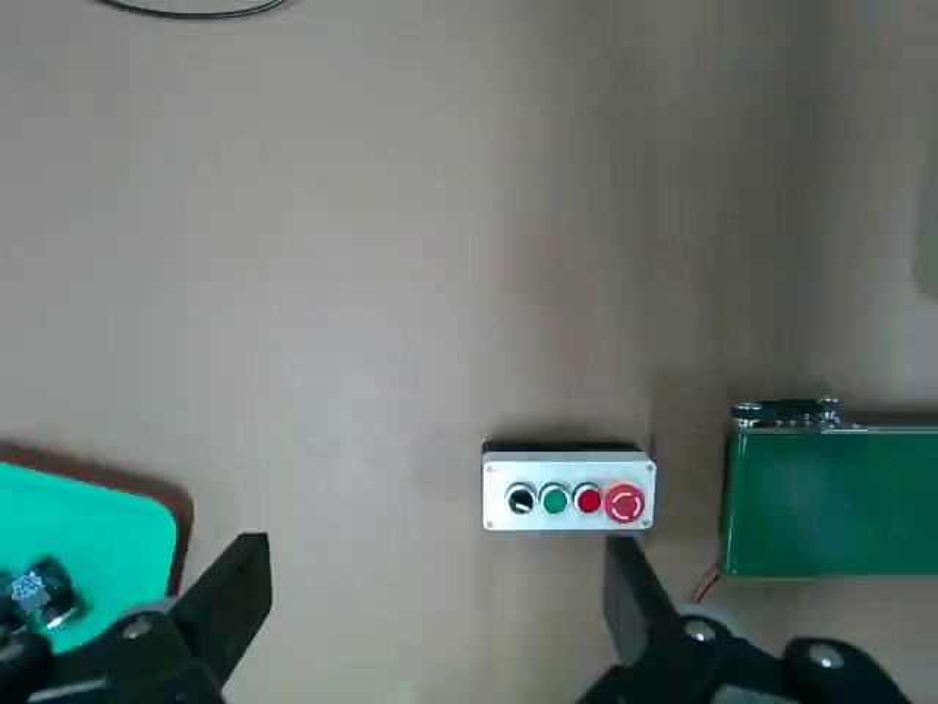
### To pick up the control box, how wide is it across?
82 mm.

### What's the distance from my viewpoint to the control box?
558 mm.

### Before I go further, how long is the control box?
169 mm.

